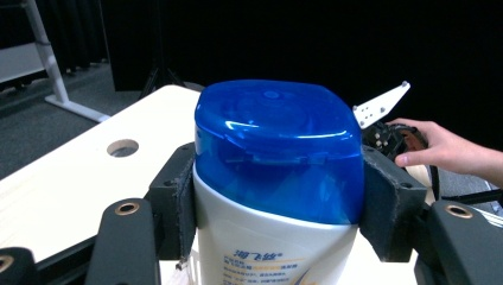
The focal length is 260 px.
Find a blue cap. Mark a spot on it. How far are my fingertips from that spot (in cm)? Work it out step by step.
Where the fingertips would meet: at (273, 159), depth ≈ 11.4 cm
Blue cap: at (280, 159), depth ≈ 6.6 cm
Ahead = object depth − fingertip depth = 6.6 − 11.4 = -4.8 cm
Right of the fingertips ≈ -0.2 cm
Down from the fingertips ≈ -0.3 cm
Total distance = √(ahead² + right² + down²) = √((-4.8)² + (-0.2)² + (-0.3)²) = 4.8 cm
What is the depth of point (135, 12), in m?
1.34
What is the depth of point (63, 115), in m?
1.53
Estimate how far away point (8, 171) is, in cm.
116.4
